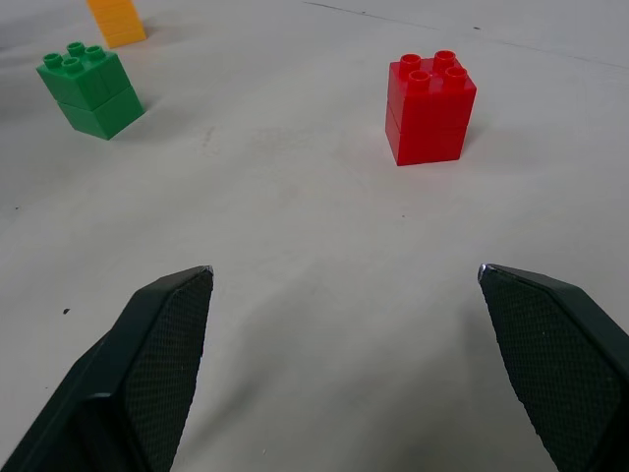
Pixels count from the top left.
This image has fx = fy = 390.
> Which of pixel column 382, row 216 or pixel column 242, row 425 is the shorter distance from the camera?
pixel column 242, row 425
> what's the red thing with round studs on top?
it looks like two red toy building bricks stacked together.
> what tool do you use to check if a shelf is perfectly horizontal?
a spirit level
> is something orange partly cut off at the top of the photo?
yes, an orange object is cut off by the top edge.
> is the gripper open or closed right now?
it's open
